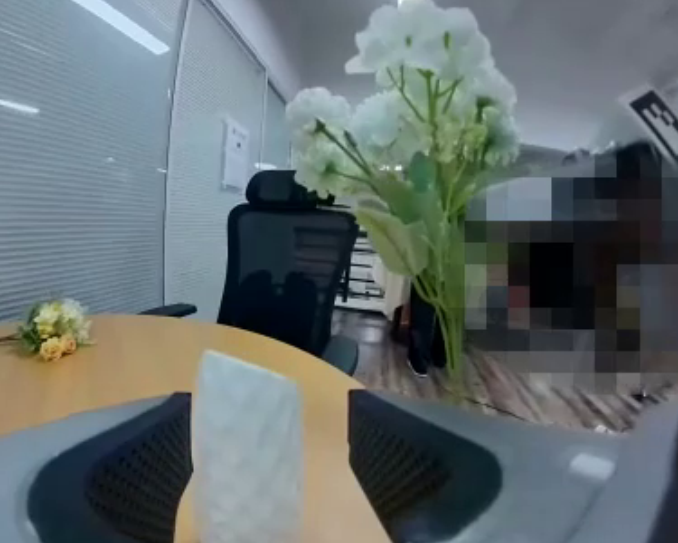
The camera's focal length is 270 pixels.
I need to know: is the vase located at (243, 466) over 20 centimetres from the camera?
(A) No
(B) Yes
A
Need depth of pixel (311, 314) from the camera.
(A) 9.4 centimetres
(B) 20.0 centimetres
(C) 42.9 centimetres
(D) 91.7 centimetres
D
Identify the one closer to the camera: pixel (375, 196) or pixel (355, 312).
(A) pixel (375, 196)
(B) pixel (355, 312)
A
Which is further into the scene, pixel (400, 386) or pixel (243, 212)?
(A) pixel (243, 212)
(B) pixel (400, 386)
B
